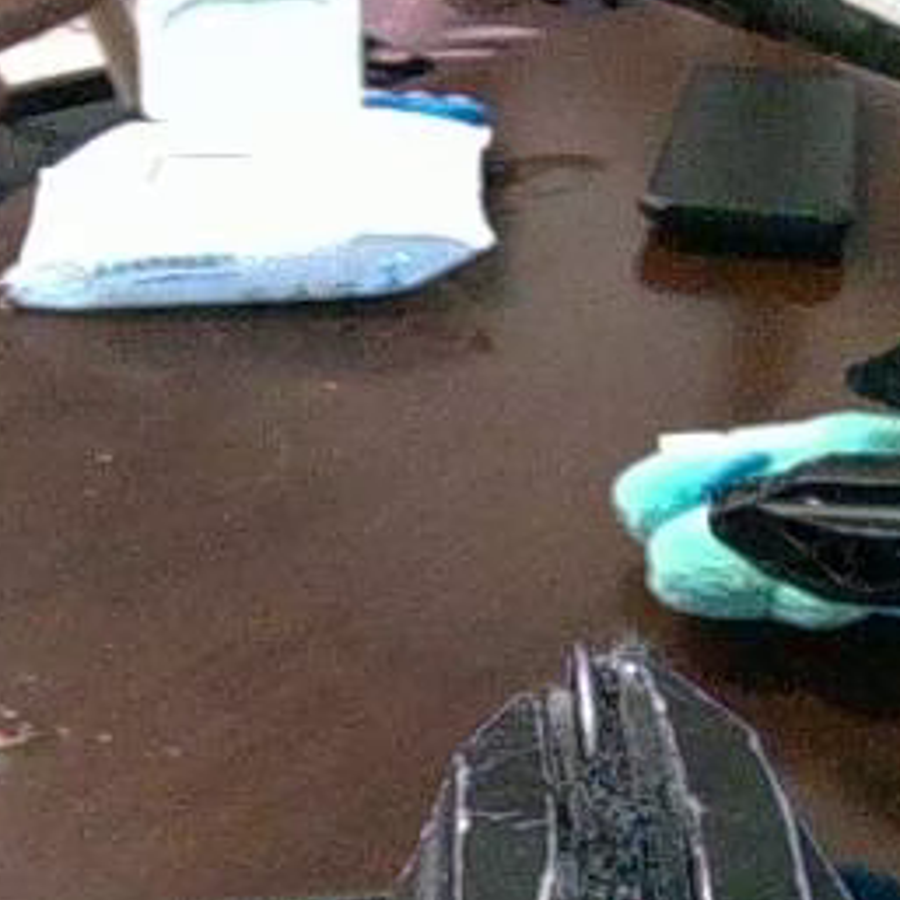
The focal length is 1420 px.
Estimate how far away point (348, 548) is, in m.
0.38
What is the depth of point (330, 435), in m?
0.43
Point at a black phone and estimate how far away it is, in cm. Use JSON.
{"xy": [758, 155], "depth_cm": 53.8}
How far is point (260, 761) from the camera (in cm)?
32.4
